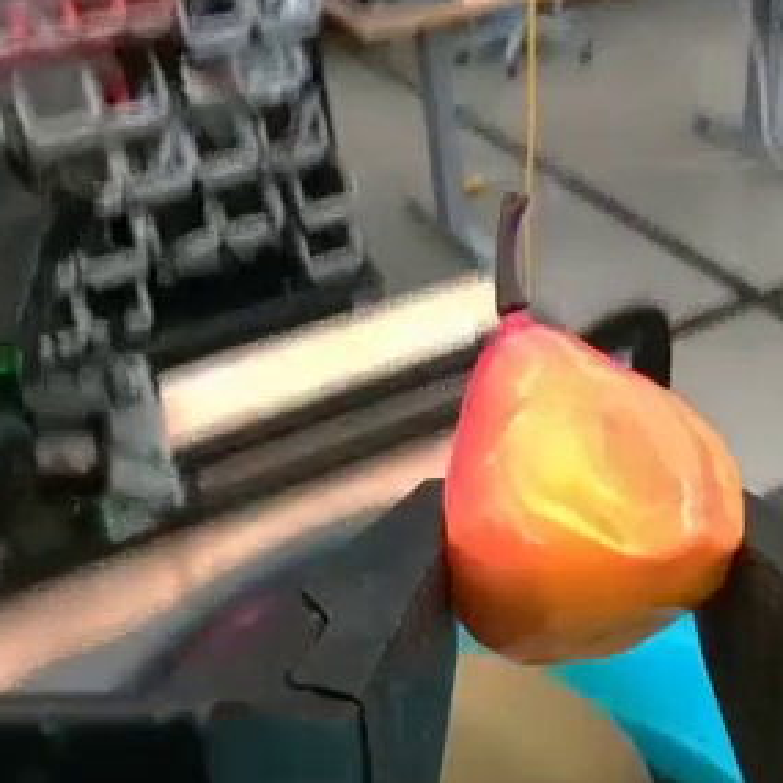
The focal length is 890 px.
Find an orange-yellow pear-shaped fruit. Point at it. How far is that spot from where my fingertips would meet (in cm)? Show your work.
Where the fingertips would meet: pixel (568, 513), depth ≈ 10.9 cm
Orange-yellow pear-shaped fruit: pixel (592, 512), depth ≈ 8.5 cm
Forward = object depth - fingertip depth = 8.5 - 10.9 = -2.4 cm
Right of the fingertips ≈ 0.0 cm
Down from the fingertips ≈ -0.4 cm
Total distance = √(forward² + right² + down²) = √((-2.4)² + 0.0² + (-0.4)²) = 2.4 cm
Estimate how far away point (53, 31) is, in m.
1.861
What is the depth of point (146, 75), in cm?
196.7
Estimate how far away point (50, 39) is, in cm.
186.4
